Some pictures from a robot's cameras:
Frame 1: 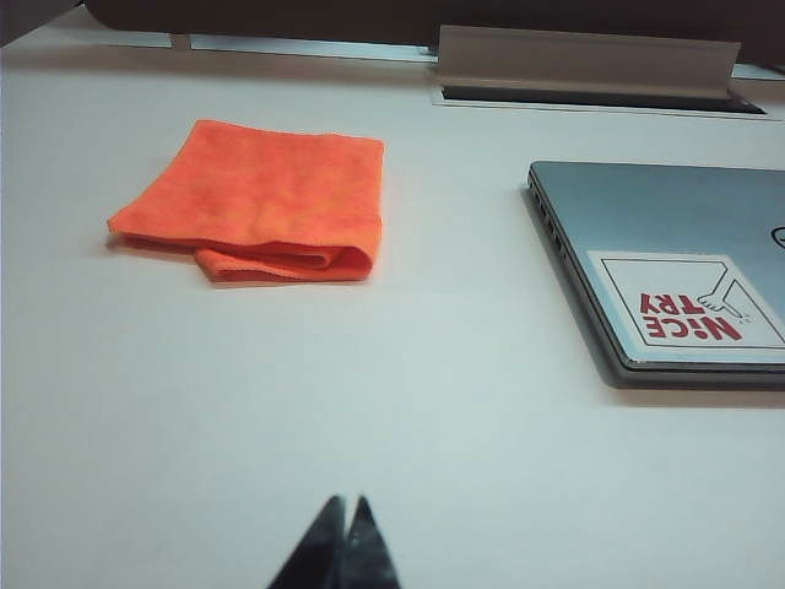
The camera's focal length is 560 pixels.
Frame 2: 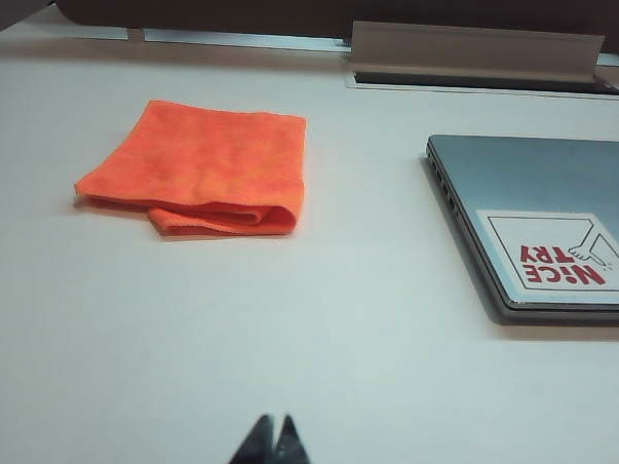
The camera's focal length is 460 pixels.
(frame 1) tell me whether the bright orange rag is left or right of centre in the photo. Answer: left
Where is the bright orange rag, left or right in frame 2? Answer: left
